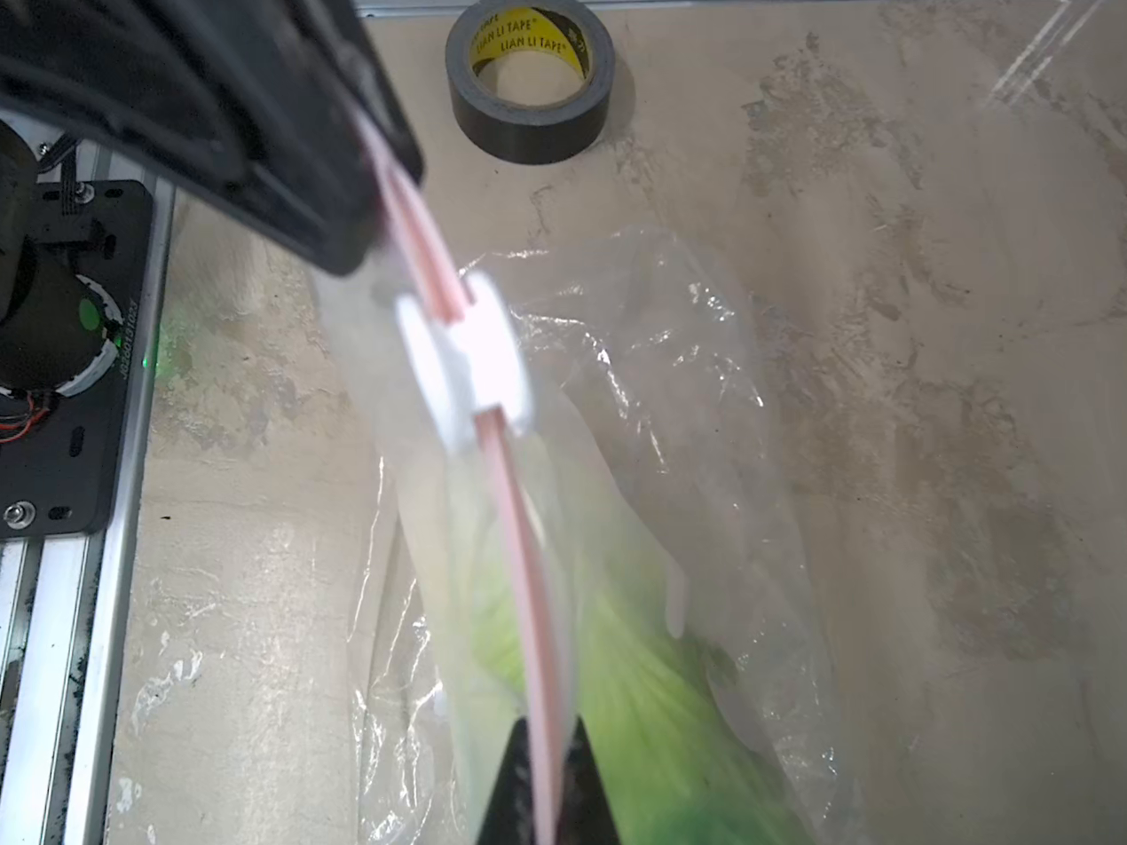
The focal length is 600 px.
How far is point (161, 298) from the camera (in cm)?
35.1
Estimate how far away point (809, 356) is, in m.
0.353
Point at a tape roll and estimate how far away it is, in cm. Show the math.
Pixel: (515, 20)
Edge pixels: (447, 76), (612, 76)
Size in the image = 612 − 447 = 165 px
Physical size ≈ 10.2 cm
Distance from the camera = focal length × physical size ÷ size in the image = 600 × 10.2 ÷ 165 = 37.1 cm
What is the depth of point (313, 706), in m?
0.285
